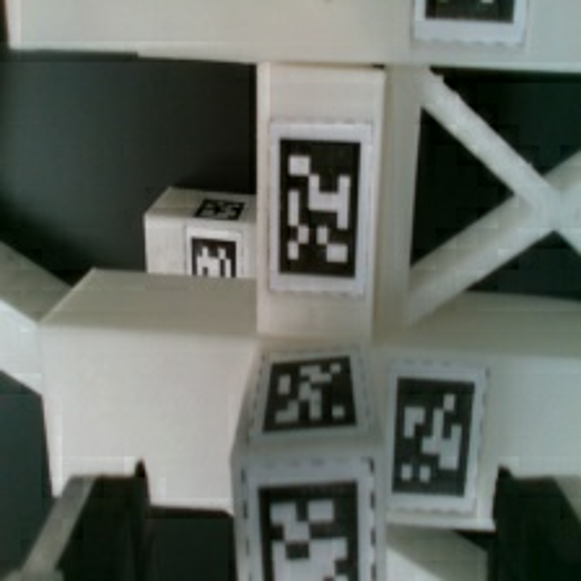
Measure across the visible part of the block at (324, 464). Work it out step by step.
True span ~ 3.0 cm
Edge pixels: (234, 464), (377, 464)
Span in the image = 377 - 234 = 143 px
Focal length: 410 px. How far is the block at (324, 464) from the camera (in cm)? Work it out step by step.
Distance from the camera = focal length * true span / span in the image = 410 * 3.0 / 143 = 8.6 cm
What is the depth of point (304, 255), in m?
0.112
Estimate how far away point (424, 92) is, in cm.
11.0
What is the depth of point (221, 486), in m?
0.122
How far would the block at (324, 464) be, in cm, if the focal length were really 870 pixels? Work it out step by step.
Distance from the camera = focal length * true span / span in the image = 870 * 3.0 / 143 = 18.3 cm
